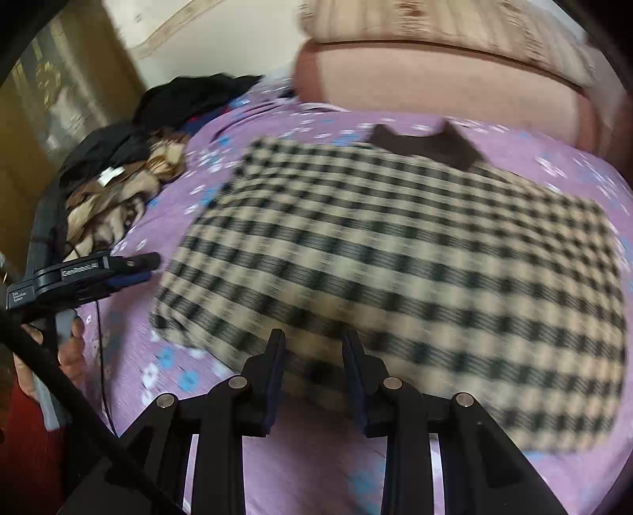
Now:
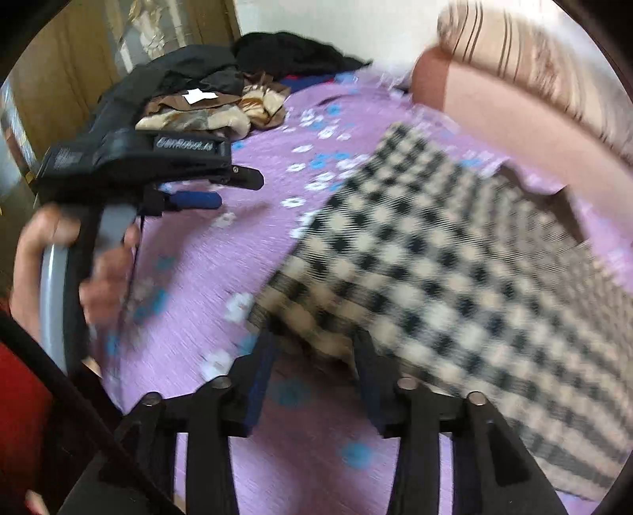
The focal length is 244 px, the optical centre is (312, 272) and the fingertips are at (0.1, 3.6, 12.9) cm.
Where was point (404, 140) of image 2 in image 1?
[260, 150]
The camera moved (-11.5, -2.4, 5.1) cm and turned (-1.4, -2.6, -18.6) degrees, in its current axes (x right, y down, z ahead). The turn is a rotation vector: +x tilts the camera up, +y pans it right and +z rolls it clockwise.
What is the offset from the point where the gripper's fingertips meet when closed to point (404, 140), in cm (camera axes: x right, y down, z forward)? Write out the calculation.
Same point in image 1: (260, 150)
Lens distortion: too large to triangulate
Depth ≈ 25.8 cm
Right of the camera ≈ 11.5 cm
Down from the camera ≈ -16.6 cm
Offset = (right, down, depth) − fingertips = (11.5, -16.6, 25.8) − (0.1, 3.6, 12.9) = (11.4, -20.2, 12.9) cm
Between the fingers? no
